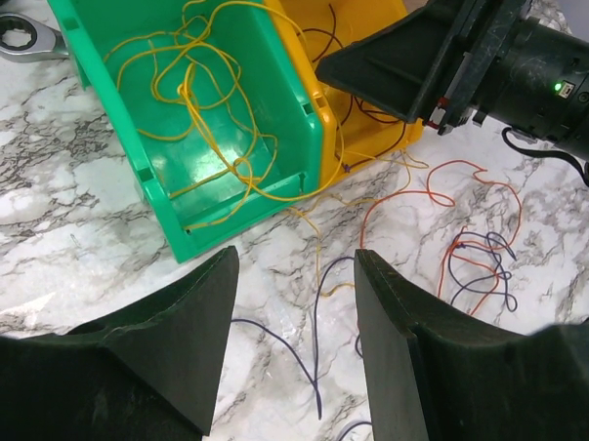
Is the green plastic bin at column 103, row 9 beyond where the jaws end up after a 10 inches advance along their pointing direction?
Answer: nope
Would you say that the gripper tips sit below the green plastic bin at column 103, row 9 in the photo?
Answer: yep
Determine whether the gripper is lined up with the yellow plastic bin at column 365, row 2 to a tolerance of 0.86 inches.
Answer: nope
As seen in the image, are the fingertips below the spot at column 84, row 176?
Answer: yep
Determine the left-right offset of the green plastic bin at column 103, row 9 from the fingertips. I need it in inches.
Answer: 4.9 left
